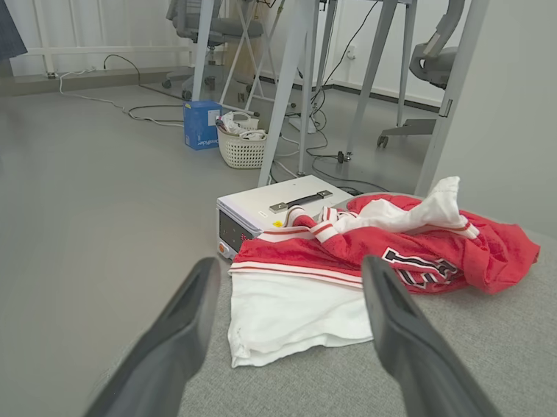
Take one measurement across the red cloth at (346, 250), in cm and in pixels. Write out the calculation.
Actual size ≈ 28.4 cm
Opposite edges: (240, 248), (537, 254)
Apparent size = sqrt((537 - 240)^2 + (254 - 248)^2) = 297 px
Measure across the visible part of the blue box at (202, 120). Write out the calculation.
Actual size ≈ 20.5 cm
Opposite edges: (202, 100), (202, 148)
Apparent size = 148 - 100 = 48 px
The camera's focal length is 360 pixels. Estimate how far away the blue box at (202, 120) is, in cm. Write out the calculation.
Distance from the camera = focal length * actual size / apparent size = 360 * 20.5 / 48 = 153.8 cm
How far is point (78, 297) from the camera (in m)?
0.828
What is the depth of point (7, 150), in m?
1.548
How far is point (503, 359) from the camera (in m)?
0.264
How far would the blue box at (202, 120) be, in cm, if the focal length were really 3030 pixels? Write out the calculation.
Distance from the camera = focal length * actual size / apparent size = 3030 * 20.5 / 48 = 1294.1 cm
